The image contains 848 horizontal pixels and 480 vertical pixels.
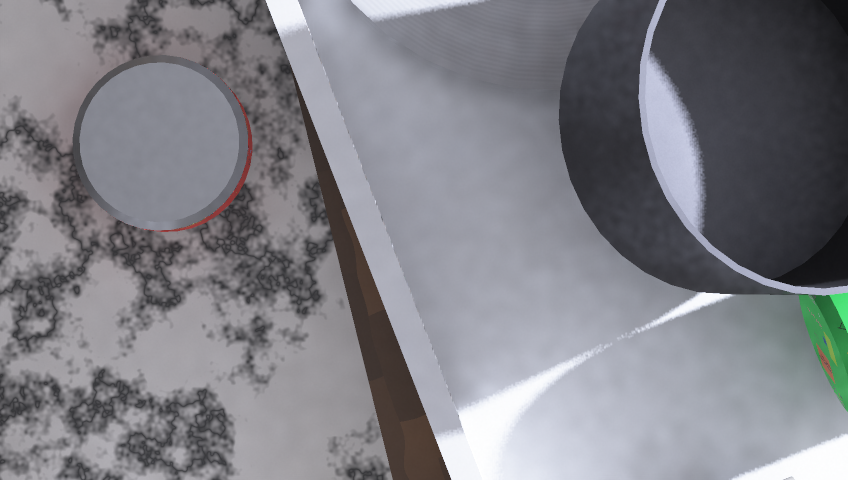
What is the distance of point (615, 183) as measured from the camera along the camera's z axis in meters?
0.968

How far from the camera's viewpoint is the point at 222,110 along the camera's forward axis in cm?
105.7

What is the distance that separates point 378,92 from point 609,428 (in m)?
0.202

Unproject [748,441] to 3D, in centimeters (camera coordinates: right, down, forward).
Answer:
(16.0, 10.0, 108.5)

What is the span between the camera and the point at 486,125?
108.8cm

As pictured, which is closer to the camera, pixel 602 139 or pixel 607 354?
pixel 602 139

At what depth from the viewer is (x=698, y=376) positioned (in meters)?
1.085

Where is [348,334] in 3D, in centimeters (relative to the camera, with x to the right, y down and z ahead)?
(-3.8, 4.7, 109.0)

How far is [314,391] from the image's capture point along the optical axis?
1.089 m

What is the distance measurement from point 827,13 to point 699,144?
0.311 feet

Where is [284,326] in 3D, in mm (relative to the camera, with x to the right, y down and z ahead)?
(-69, 43, 1090)

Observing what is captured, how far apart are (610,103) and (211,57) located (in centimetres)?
23.5

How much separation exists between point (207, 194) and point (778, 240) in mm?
274

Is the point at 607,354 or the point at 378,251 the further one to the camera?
the point at 607,354

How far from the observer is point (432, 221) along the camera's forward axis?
1.087 m

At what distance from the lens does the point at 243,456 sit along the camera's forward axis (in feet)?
3.571

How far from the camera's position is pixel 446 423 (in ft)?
3.323

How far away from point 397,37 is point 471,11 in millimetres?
40

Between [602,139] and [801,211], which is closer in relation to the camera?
[602,139]

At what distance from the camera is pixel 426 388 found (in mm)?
1013

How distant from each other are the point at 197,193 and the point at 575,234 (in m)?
0.188
